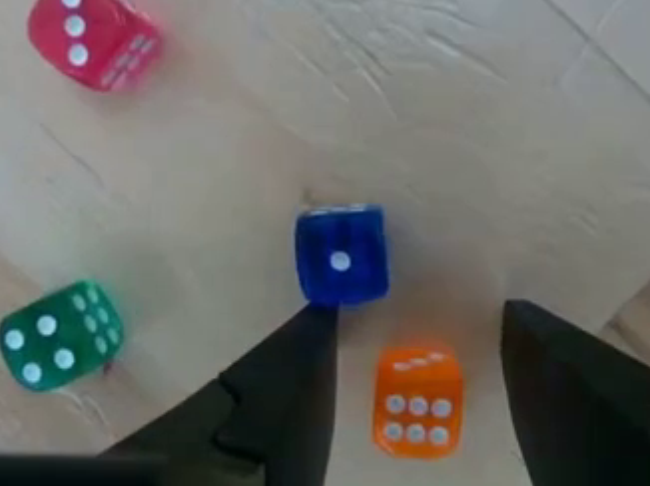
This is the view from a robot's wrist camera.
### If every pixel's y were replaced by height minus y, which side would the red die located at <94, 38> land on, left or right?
left

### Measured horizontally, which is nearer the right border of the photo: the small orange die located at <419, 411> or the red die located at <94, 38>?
the small orange die

